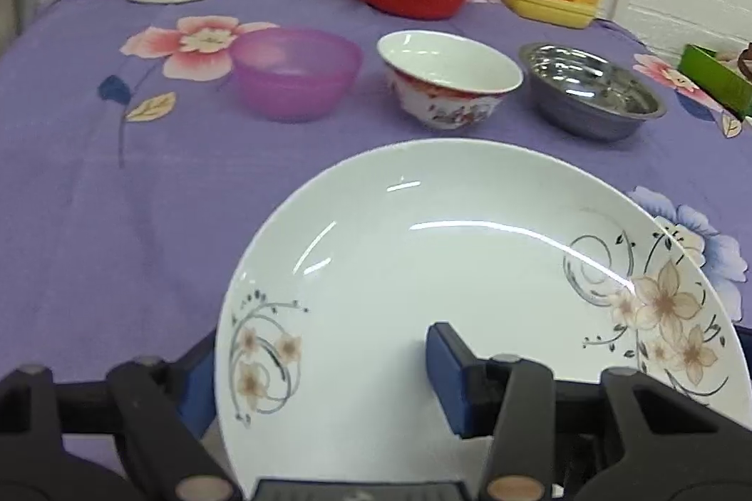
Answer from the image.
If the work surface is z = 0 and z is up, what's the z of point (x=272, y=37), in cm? 3.7 cm
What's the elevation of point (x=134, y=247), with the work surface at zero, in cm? 0.0 cm
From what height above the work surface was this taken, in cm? 19.2 cm
